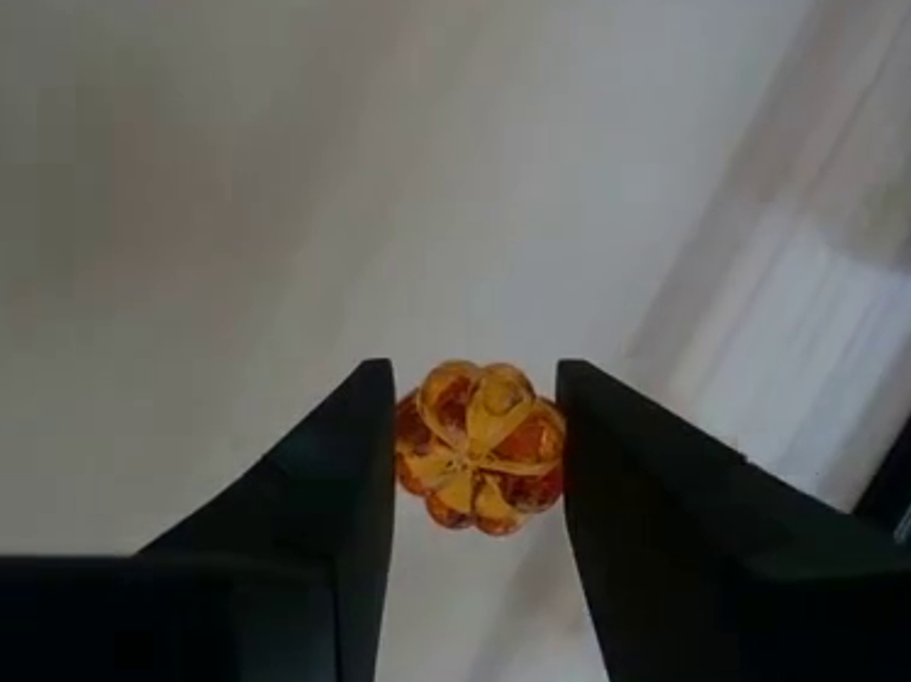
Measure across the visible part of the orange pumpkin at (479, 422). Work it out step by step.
Real size ≈ 1.9 cm
Endpoints: (475, 524), (482, 365)
Apparent size = √((482 − 475)² + (524 − 365)²) = 159 px
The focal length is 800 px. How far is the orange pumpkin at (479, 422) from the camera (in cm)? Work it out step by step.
Distance = focal length × real size ÷ apparent size = 800 × 1.9 ÷ 159 = 9.6 cm
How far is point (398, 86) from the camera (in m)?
0.129
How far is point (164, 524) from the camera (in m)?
0.136
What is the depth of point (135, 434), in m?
0.125
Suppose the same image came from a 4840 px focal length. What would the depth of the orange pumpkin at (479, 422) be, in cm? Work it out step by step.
Distance = focal length × real size ÷ apparent size = 4840 × 1.9 ÷ 159 = 57.8 cm
